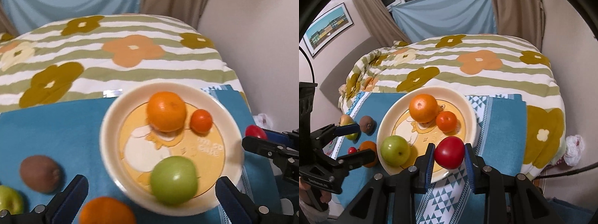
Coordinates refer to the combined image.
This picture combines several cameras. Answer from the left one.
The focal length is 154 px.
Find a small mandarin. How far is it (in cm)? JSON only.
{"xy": [201, 121], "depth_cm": 21.3}
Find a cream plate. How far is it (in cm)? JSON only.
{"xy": [108, 140], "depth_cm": 18.4}
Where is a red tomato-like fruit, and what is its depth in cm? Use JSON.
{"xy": [256, 133], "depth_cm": 15.5}
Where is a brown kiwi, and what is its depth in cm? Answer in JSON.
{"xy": [40, 174], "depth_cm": 14.2}
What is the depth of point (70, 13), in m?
0.879
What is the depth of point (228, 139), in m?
0.223
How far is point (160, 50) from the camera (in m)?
0.661
